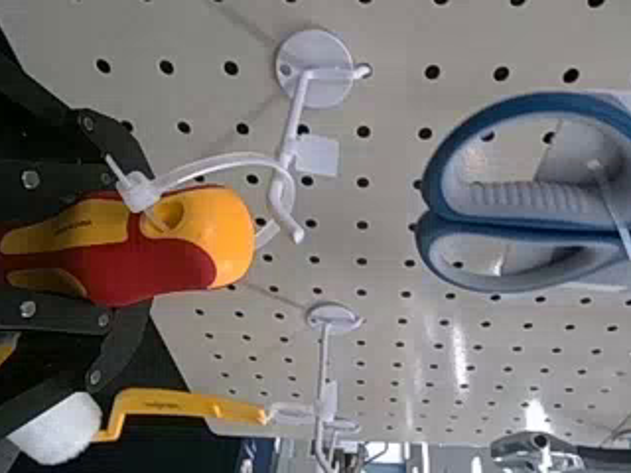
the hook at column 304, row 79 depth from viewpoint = 17.3 cm.
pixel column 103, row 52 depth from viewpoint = 19.3 cm.
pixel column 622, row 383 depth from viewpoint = 31.9 cm.
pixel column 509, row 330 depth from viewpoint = 28.8 cm.
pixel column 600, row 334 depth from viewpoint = 27.9 cm.
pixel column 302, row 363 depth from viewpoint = 34.5 cm.
